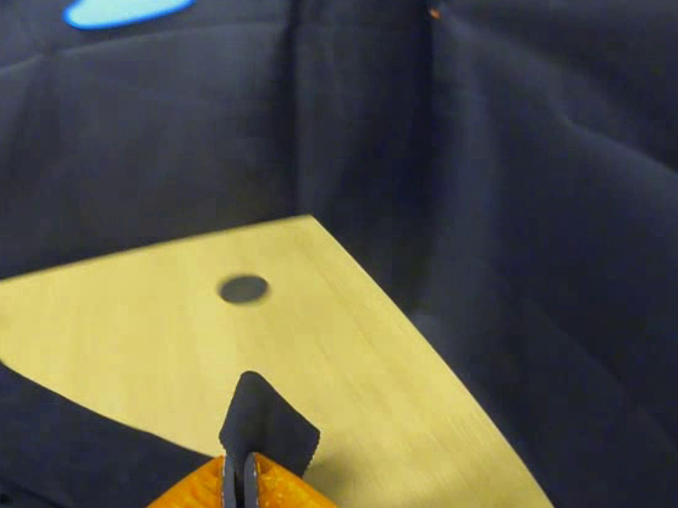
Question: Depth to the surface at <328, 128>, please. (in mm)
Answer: 603

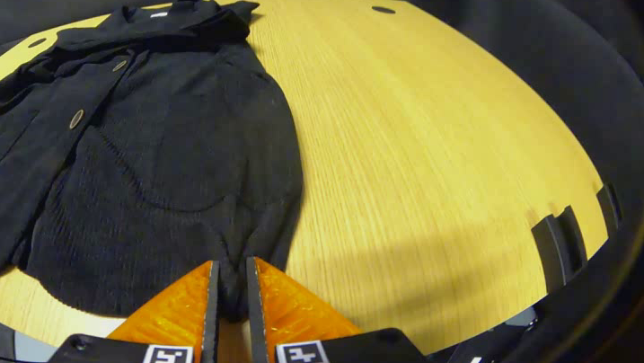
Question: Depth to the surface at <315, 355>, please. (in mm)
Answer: 70

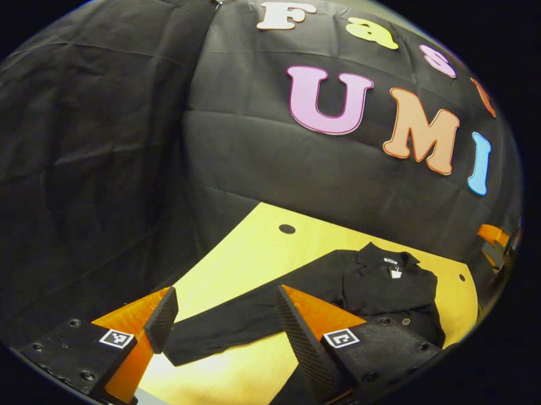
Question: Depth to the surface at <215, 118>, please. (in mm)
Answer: 743

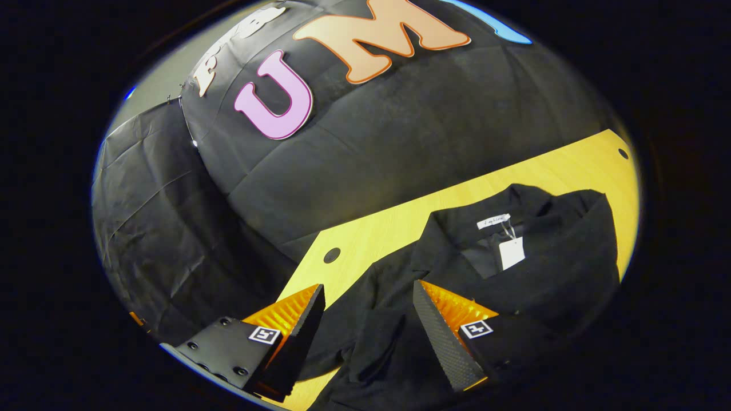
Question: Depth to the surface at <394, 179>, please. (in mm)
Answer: 494

